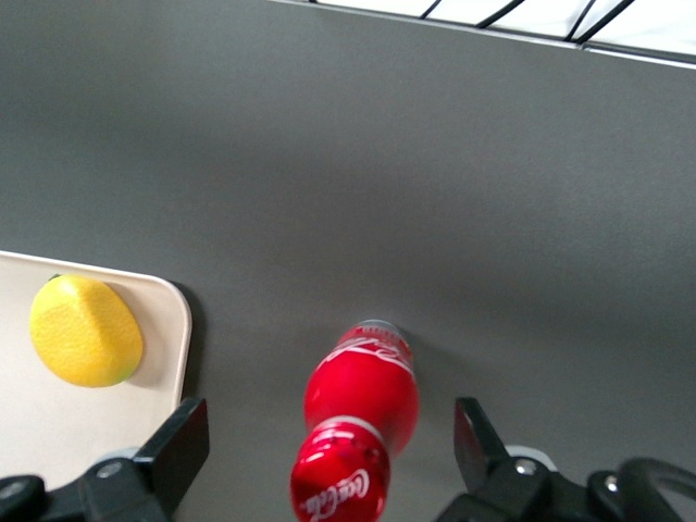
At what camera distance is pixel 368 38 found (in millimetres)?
301

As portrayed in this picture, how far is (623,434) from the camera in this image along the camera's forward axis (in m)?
0.279

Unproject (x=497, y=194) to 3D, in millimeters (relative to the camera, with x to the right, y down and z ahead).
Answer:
(100, -47, 291)

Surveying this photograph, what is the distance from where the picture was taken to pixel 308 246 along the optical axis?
30.1cm

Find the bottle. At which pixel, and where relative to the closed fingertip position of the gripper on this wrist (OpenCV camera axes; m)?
[358, 419], offset (0.011, -0.004, -0.023)

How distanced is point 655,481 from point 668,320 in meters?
0.217

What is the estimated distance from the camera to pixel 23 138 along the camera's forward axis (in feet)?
1.056

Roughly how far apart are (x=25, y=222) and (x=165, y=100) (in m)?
0.144

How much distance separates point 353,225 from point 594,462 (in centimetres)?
22.9

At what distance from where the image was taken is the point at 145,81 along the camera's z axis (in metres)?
0.315

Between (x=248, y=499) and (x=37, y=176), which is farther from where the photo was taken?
(x=37, y=176)

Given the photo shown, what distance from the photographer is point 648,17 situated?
0.946 feet

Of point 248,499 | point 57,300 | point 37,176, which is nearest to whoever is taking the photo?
point 57,300

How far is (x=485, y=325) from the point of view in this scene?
289 millimetres

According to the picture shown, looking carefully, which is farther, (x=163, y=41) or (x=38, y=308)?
(x=163, y=41)

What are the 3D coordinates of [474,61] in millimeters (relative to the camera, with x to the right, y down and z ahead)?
(86, -142, 295)

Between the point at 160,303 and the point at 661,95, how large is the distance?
382 millimetres

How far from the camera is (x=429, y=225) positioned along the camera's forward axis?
0.294 metres
